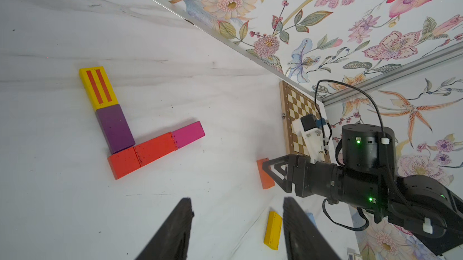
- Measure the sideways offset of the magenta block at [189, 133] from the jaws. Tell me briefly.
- Estimate: 85 millimetres to the left.
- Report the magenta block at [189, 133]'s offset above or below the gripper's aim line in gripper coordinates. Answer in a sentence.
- You'd move 103 millimetres down.
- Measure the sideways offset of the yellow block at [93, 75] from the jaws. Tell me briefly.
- Estimate: 201 millimetres to the left.
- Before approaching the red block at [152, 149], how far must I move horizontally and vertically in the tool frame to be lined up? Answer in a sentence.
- It's 127 millimetres to the left and 95 millimetres down in the gripper's frame.
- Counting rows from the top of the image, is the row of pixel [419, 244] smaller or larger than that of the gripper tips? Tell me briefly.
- The row number is larger for pixel [419, 244].
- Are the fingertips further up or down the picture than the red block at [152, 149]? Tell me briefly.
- The fingertips are further down in the picture.
